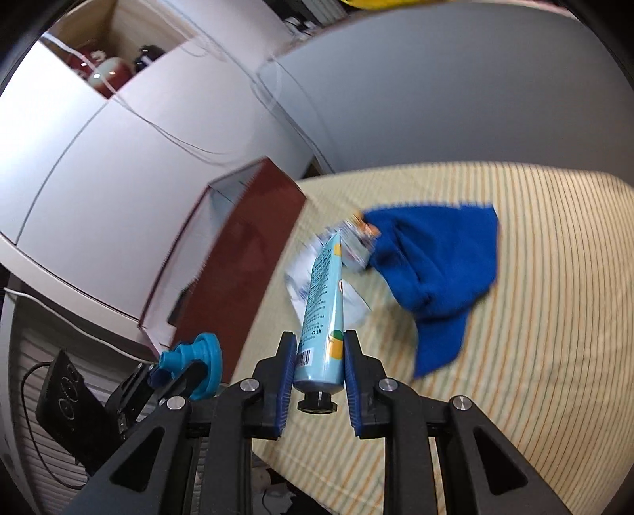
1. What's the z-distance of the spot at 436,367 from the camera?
around 7.1 in
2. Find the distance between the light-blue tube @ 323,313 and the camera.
around 4.7 in
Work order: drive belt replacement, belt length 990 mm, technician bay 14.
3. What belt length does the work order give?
990 mm
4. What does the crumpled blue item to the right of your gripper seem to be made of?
Soft fabric
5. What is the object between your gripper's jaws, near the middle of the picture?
A light-blue tube with a black cap
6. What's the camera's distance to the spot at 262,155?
around 22.0 in
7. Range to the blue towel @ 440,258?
around 8.1 in
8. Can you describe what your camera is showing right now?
Your gripper is around a light-blue tube above a striped cloth surface, with a crumpled blue cloth to the right, a reddish-brown open box to the left, and white panels and cables behind.
